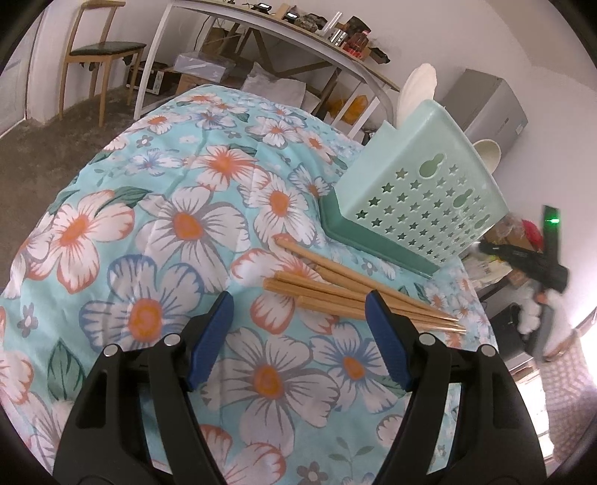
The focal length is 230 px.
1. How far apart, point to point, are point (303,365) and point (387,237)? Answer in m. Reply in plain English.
approx 0.144 meters
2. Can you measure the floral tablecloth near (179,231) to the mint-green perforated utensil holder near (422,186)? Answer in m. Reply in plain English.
~0.174 meters
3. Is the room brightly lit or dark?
The room is fairly well lit, with a very bright patch at the right edge.
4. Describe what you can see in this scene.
Black gripper fingers with blue pads reach over a table covered in a light blue cloth with a flower pattern. A bundle of wooden sticks lies on the cloth beside a pale green holder with cut-out holes and utensils in it. Behind are a wooden chair, a cluttered table and, on the right, a hand with a black device showing a green light.
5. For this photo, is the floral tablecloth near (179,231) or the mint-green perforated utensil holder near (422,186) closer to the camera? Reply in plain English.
The floral tablecloth is closer to the camera.
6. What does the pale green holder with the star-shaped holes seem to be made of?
It looks like plastic.
